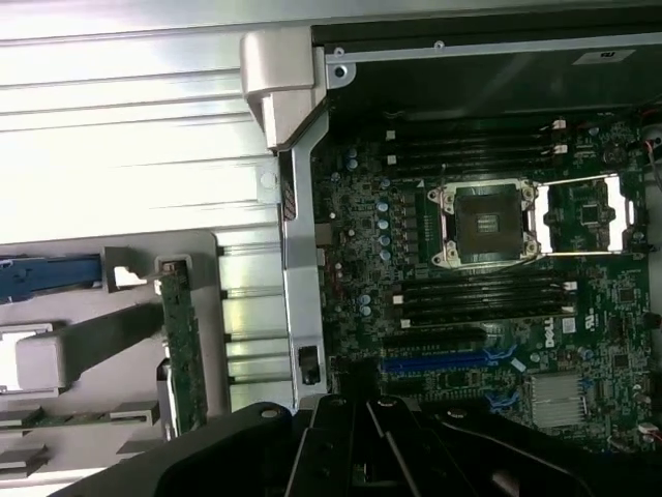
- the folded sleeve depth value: No folded sleeve in view.
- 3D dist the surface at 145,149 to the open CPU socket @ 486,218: 0.308 m.
